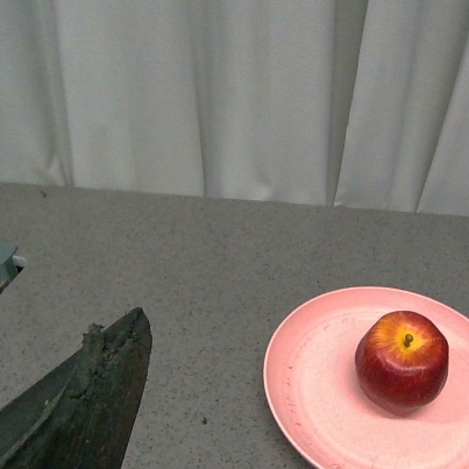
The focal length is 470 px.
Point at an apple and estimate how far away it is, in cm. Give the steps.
Location: (402, 359)
Endpoints: (368, 397), (437, 328)
Apparent span = √((437 − 368)² + (397 − 328)²) = 98 px
Actual span ≈ 8.1 cm
Depth = focal length × actual span / apparent span = 470 × 8.1 / 98 = 38.8 cm
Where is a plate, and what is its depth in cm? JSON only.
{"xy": [438, 455], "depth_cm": 37.5}
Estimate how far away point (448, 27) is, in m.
0.576
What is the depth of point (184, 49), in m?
0.604
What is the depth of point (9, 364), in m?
0.438
